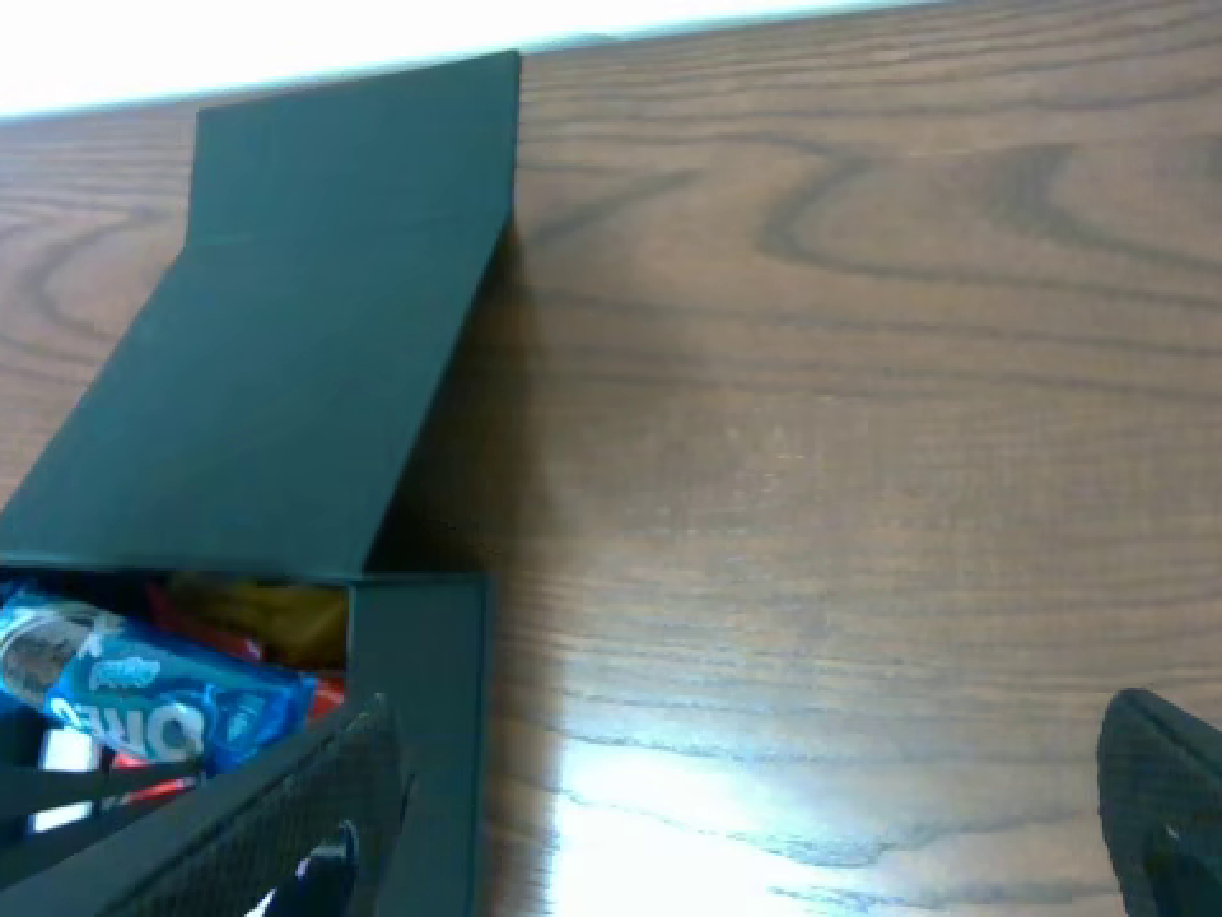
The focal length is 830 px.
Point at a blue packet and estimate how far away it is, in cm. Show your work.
Pixel: (143, 689)
Opposite edges: (120, 750), (159, 629)
Apparent size = √((159 - 120)² + (750 - 629)²) = 127 px
Real size ≈ 4.4 cm
Depth = focal length × real size / apparent size = 830 × 4.4 / 127 = 28.8 cm
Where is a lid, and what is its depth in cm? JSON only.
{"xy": [222, 462], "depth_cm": 33.5}
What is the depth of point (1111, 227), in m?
0.299
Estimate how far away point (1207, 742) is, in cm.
7.7
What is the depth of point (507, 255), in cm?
37.7
